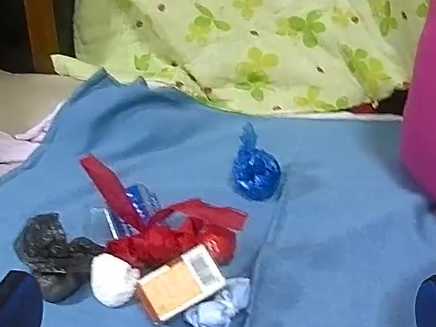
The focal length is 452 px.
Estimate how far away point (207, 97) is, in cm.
106.3
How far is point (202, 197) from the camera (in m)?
0.665
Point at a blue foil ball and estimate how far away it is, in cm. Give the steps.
Location: (256, 172)
Edges: (234, 157), (281, 171)
Span in pixels = √((281 - 234)² + (171 - 157)²) = 49 px
Physical span ≈ 6.9 cm
Distance = focal length × physical span / span in pixels = 452 × 6.9 / 49 = 63.6 cm
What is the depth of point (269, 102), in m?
1.026
